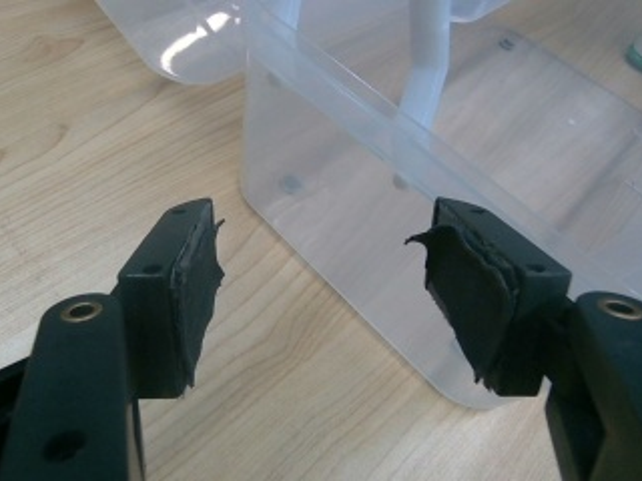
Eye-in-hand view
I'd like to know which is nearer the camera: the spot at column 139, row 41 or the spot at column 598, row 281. the spot at column 598, row 281
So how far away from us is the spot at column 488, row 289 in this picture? 84 millimeters
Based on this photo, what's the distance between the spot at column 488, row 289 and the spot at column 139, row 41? 229 millimeters
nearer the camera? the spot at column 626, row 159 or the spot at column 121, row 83 the spot at column 121, row 83
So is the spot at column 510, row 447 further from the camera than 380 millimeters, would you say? no
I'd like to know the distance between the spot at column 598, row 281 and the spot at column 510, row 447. 126 millimeters
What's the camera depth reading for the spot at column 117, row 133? 232 millimeters
